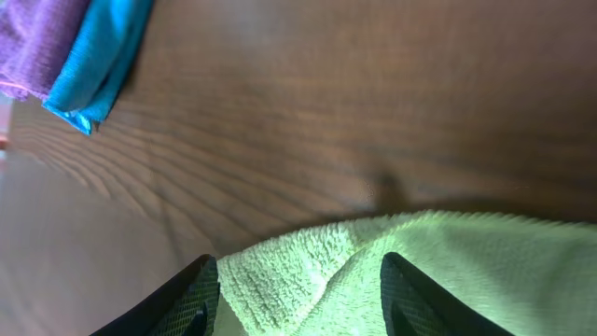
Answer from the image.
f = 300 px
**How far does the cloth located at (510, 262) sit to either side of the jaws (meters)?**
Right 0.071 meters.

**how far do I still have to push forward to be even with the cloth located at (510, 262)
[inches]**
Approximately 0.2 inches.

